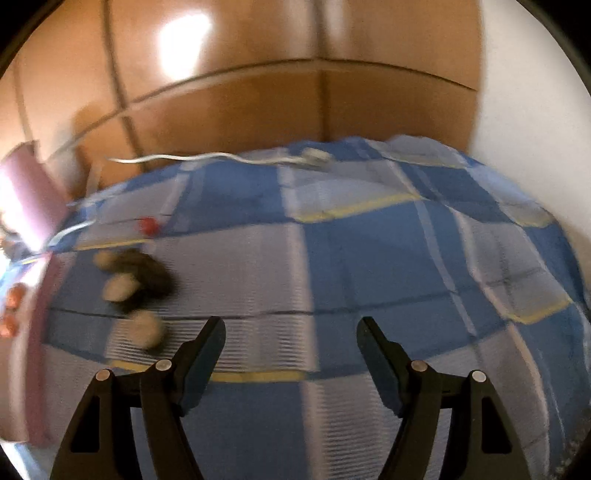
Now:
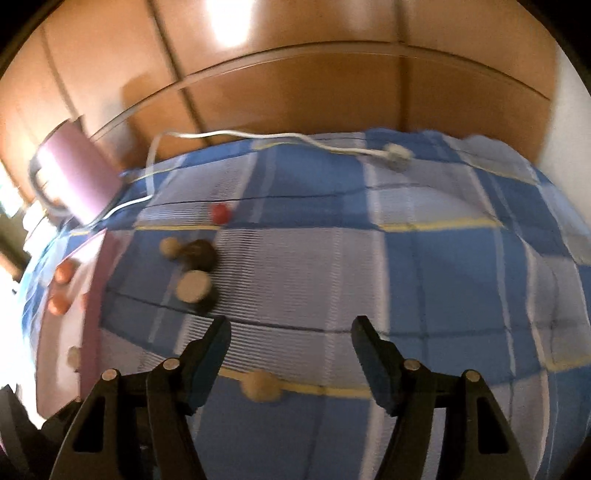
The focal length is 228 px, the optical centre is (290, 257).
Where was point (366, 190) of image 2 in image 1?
[283, 189]
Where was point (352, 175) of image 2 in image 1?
[271, 180]
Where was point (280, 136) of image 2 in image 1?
[207, 156]
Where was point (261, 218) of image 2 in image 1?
[187, 226]
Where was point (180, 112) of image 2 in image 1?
[121, 139]
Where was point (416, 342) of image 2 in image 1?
[345, 316]
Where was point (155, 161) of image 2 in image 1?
[98, 189]
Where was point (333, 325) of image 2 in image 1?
[254, 311]
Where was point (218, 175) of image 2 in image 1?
[151, 196]
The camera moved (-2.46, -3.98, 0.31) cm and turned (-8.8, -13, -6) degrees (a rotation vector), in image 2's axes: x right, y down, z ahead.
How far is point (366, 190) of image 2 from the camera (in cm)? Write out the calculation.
Match in image 1: (283, 189)
Lens distortion: too large to triangulate
Depth ≈ 23.2 cm
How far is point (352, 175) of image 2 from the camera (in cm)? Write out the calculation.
Match in image 1: (271, 180)
Lens distortion: too large to triangulate
Depth ≈ 24.3 cm
